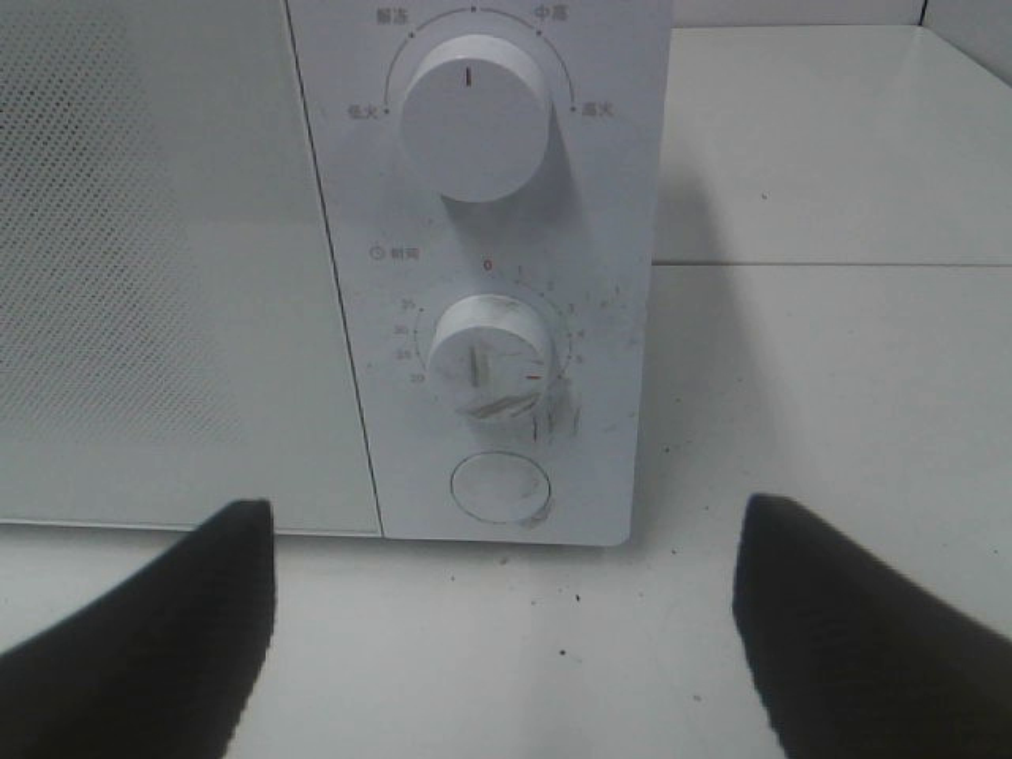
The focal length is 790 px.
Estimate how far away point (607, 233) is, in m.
0.223
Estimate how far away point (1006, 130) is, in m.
0.704
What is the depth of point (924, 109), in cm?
76.1
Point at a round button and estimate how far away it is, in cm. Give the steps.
Position in the image: (502, 486)
Opposite edges: (451, 488), (549, 488)
Size in pixels = 549 - 451 = 98 px
Real size ≈ 3.5 cm
Depth = focal length · real size / size in pixels = 790 · 3.5 / 98 = 28.2 cm
